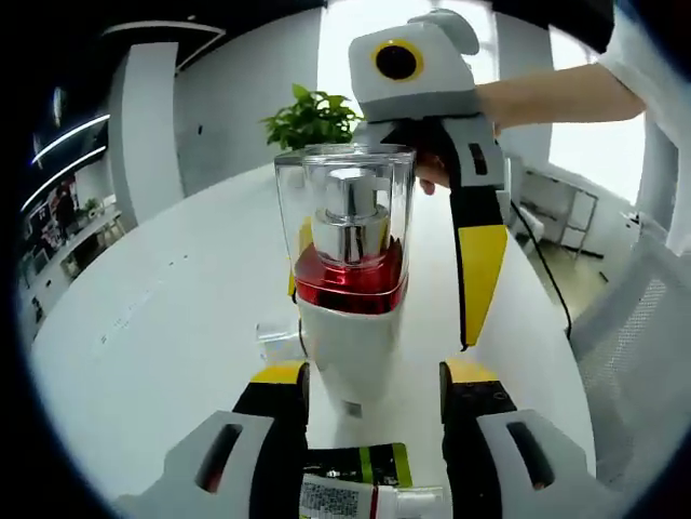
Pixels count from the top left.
Q: How far is the upright pump bottle at x=348, y=276 from the point at x=338, y=417, in cm? Leave out the unit.
A: 13.2
Q: Which is further off, the point at x=365, y=115 or the upright pump bottle at x=348, y=276?
A: point at x=365, y=115
Q: Which of the point at x=375, y=330 and the point at x=217, y=396 is the camera farther from?
A: point at x=217, y=396
Q: quick q: the point at x=338, y=417 farther from cam than the point at x=240, y=165?
A: No.
